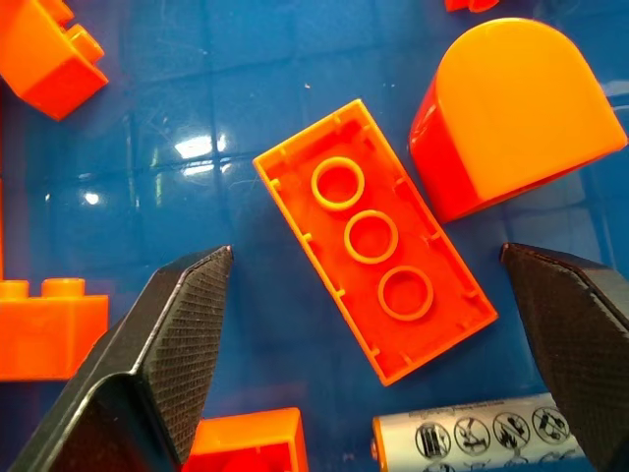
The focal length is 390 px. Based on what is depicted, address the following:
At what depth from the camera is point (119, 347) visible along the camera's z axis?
0.200 ft

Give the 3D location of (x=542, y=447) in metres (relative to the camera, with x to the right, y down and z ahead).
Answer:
(0.054, 0.050, 0.090)

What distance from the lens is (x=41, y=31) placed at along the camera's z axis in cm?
10.4

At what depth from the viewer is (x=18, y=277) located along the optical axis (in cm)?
11.5

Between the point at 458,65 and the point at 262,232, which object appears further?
the point at 262,232

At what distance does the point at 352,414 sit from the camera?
0.338 ft

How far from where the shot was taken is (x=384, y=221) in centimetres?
9.7

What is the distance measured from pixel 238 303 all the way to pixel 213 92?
0.213 feet

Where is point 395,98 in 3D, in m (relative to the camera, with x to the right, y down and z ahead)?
(0.025, -0.040, 0.114)

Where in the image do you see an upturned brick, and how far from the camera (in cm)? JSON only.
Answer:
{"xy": [374, 242], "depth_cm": 9.9}

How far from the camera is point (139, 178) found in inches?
4.65

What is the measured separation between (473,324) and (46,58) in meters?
0.13

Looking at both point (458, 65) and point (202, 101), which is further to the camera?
point (202, 101)

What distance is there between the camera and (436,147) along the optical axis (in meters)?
0.09

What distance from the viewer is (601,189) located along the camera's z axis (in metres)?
0.11

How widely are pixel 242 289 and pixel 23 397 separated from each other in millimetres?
71

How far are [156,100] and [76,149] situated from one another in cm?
2.9
